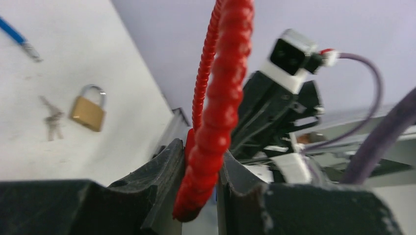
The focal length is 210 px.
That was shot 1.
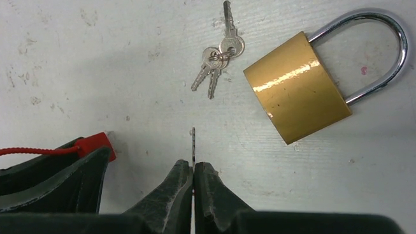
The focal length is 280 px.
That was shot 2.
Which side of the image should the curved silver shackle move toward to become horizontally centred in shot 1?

right

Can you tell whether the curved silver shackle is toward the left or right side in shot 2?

right

